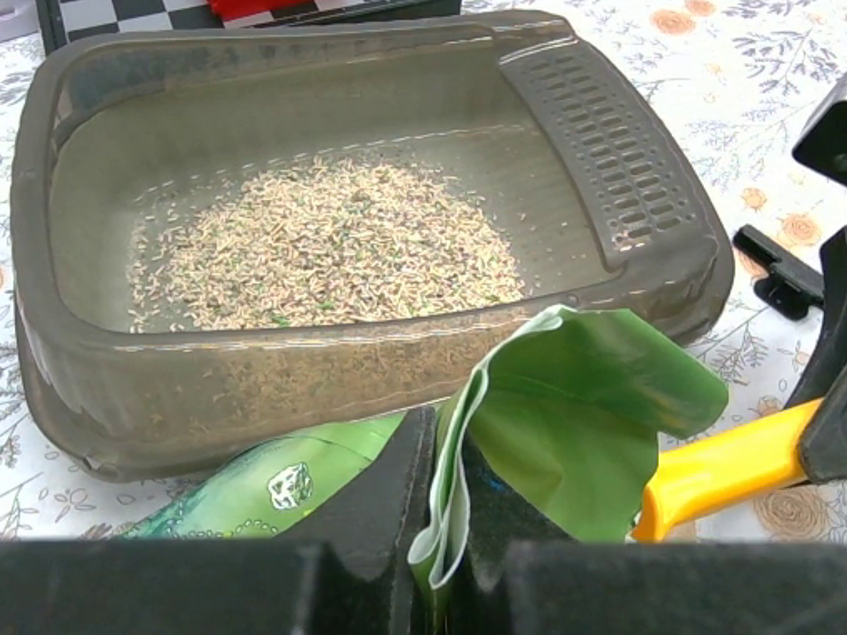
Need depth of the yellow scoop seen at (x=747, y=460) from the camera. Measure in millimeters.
202mm
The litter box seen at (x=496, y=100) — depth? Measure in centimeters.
46.2cm
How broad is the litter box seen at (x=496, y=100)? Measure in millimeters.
330mm
